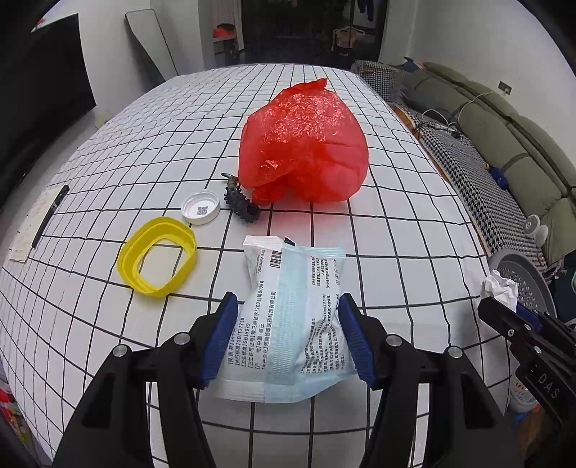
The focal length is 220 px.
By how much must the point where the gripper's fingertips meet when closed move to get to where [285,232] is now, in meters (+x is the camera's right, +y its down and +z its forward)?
(-0.003, -0.043, 0.067)

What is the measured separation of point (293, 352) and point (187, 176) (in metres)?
0.239

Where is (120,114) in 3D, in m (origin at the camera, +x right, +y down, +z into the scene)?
(-0.555, -0.419, 0.477)

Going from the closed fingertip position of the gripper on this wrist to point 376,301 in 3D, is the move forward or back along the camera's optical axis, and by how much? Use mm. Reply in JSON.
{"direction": "forward", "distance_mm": 29}

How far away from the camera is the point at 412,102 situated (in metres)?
1.234

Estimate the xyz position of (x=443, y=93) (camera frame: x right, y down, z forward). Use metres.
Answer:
(1.487, -1.419, 1.362)

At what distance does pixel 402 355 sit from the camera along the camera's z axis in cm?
6.4

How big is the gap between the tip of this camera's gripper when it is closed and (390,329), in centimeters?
8.5

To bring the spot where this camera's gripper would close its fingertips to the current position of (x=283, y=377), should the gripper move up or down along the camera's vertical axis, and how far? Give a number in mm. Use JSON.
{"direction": "down", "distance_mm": 32}

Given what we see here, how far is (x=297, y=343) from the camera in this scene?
0.321ft

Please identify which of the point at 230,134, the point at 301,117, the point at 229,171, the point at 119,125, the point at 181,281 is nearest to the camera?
the point at 301,117

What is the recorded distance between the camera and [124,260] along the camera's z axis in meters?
0.159

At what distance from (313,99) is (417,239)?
0.162m

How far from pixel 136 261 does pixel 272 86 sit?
538 mm

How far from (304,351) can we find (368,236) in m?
0.132

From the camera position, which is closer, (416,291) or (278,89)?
(416,291)

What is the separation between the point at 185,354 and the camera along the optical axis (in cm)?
6.5

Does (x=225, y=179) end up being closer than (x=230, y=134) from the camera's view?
Yes

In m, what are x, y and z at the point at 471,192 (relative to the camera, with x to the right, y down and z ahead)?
(0.819, -0.220, 0.719)

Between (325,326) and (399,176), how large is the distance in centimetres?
23.5

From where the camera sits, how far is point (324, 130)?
13.9cm

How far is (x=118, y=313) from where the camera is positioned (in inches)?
5.66

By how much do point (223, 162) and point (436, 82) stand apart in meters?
2.549

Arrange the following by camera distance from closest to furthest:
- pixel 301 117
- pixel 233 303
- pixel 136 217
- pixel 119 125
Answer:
pixel 233 303 → pixel 301 117 → pixel 136 217 → pixel 119 125

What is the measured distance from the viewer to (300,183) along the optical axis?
0.179 metres

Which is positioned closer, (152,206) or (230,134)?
(152,206)

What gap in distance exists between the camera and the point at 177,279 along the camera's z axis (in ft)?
0.516
